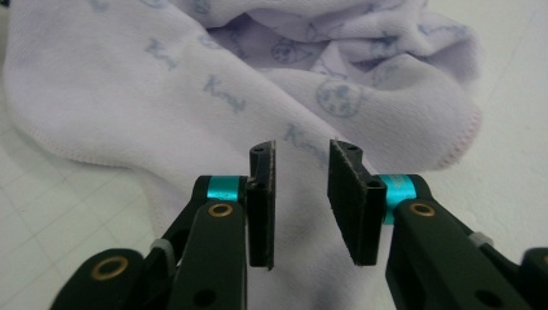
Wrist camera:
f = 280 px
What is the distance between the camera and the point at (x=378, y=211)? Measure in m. 0.073 m
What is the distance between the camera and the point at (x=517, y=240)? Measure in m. 0.129 m
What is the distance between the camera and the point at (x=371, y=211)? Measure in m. 0.073 m
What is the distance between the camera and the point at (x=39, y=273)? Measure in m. 0.120 m
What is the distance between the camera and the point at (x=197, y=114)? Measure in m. 0.140 m
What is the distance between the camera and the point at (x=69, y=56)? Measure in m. 0.154 m
